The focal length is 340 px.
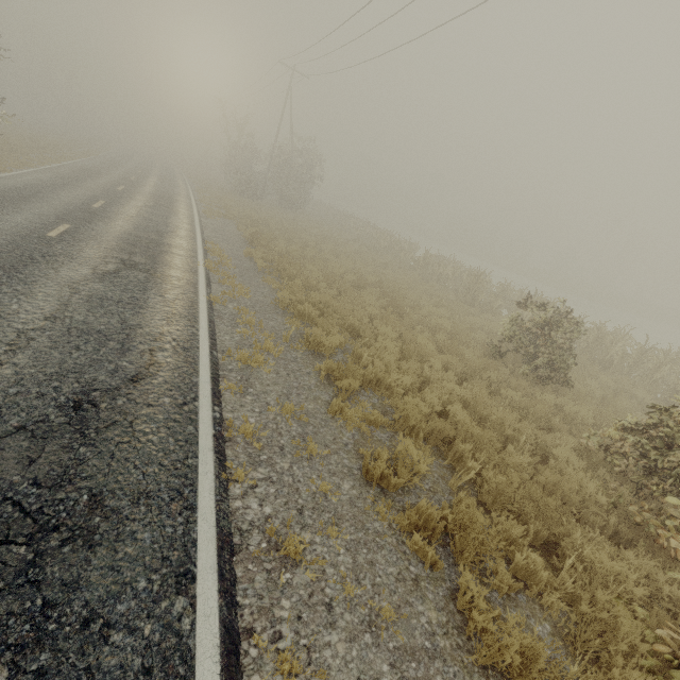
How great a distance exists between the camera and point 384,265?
19.9 m

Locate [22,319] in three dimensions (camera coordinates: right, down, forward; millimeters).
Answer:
(-4886, -319, 5238)

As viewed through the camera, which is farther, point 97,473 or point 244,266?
point 244,266

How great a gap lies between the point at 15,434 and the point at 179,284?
561 cm

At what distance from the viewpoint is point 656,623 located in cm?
346

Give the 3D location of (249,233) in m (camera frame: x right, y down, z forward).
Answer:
(-4.09, -4.81, 15.31)

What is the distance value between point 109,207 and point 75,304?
959cm

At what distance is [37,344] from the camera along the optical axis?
4.81 meters

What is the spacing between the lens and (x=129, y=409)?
14.0 feet

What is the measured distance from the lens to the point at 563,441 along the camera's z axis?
678cm

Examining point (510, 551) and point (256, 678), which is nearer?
point (256, 678)

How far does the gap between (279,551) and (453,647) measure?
1796 millimetres

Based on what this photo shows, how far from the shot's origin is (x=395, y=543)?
3895 millimetres

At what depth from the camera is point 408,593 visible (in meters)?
3.42

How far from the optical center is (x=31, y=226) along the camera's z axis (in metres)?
8.96

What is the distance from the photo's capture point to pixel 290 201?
107 feet

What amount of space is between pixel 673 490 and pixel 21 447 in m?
8.20

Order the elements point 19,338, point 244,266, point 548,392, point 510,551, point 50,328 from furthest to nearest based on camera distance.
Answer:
point 244,266 > point 548,392 > point 50,328 > point 19,338 > point 510,551

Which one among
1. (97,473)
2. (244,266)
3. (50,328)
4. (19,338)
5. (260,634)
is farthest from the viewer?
(244,266)

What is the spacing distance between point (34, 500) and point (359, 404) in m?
4.45

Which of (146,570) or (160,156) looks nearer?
(146,570)
